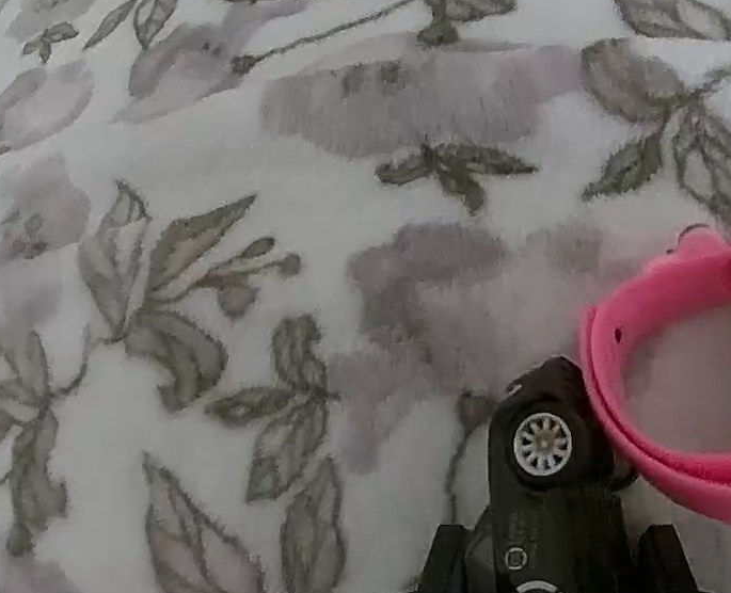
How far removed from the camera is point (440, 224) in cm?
15.0

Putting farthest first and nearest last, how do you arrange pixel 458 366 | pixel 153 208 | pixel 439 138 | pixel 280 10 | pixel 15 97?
pixel 15 97, pixel 280 10, pixel 153 208, pixel 439 138, pixel 458 366

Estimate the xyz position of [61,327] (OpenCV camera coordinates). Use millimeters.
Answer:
(-91, 6, 179)

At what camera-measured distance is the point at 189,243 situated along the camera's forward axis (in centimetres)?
17.0

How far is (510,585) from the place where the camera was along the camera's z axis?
8.9 cm

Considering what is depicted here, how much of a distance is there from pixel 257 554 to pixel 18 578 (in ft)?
0.274

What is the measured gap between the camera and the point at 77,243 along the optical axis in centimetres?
18.7

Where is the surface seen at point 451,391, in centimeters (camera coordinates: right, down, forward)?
(1.8, 2.0, 13.5)

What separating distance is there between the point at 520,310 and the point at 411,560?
5.7 centimetres

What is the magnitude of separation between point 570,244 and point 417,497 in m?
0.063

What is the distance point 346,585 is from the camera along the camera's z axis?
128 mm

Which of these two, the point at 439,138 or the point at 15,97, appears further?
the point at 15,97

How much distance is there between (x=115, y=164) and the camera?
0.624ft

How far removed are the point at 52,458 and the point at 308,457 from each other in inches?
3.19

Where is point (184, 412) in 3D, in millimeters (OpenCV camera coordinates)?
(-45, 26, 155)

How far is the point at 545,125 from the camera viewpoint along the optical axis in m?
0.147

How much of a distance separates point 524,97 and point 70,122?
0.163 meters

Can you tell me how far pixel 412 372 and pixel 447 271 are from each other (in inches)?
0.94

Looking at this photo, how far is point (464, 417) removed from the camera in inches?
5.20

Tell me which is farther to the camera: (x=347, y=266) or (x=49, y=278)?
(x=49, y=278)

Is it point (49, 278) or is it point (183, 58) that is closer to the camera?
point (49, 278)

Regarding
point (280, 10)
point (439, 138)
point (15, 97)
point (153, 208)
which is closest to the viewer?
point (439, 138)

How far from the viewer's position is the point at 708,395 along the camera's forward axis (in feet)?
0.382
